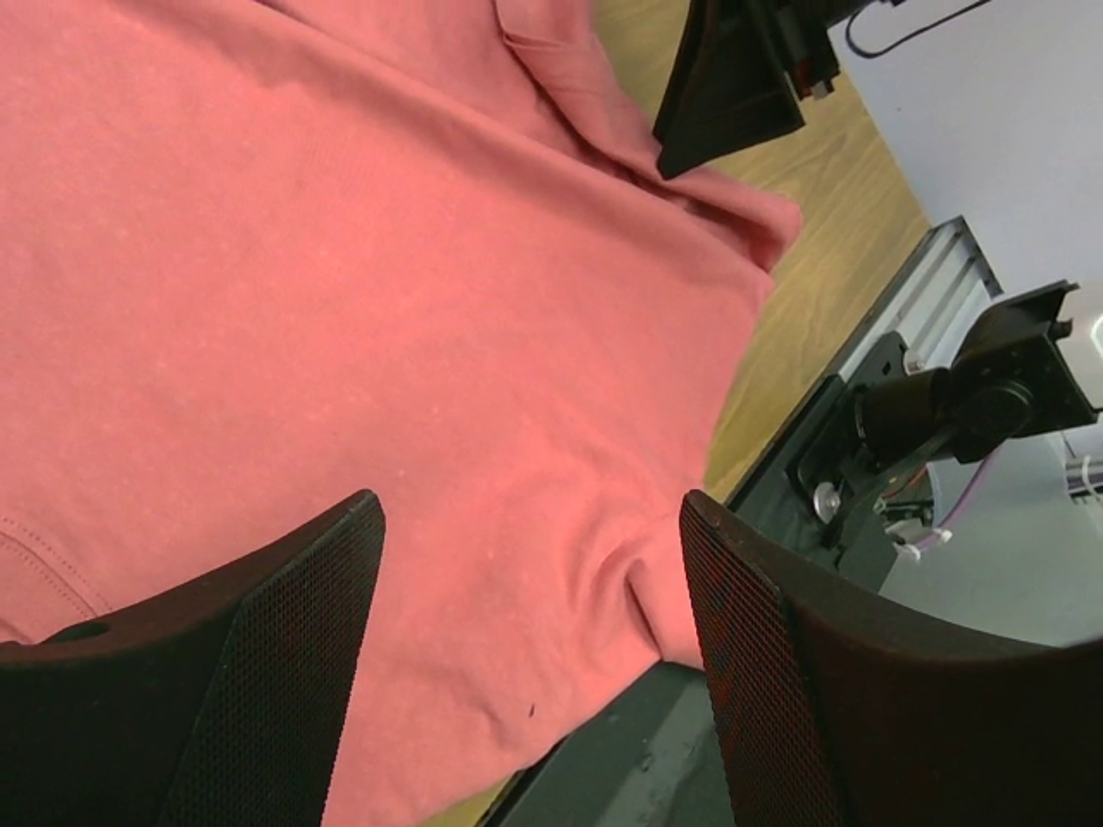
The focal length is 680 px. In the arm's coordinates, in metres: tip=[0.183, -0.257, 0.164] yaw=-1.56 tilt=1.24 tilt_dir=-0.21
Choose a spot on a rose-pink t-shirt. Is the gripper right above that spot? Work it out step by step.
Rose-pink t-shirt: pixel (331, 248)
Spot straight below the gripper: (335, 561)
Gap right in the image ≈ -0.016 m
Gap up in the image ≈ 0.134 m
Image right, in the arm's axes = (cos(yaw), sin(yaw)) = (cos(-1.56), sin(-1.56)) = (0.011, -1.000)
Image up, in the arm's axes = (-sin(yaw), cos(yaw)) = (1.000, 0.011)
Move = gap right · image right + gap up · image up = -0.016 · (0.011, -1.000) + 0.134 · (1.000, 0.011) = (0.134, 0.017) m
Target = tip + move = (0.183, -0.257) + (0.134, 0.017) = (0.317, -0.240) m
Distance to move = √(0.134² + 0.017²) = 0.135 m
Lined up (within 0.02 m)? 0.135 ≥ 0.02, so no
